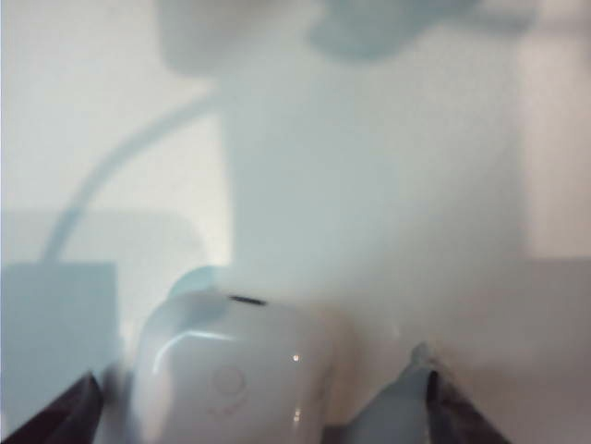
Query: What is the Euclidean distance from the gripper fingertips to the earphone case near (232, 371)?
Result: ~1.5 centimeters.
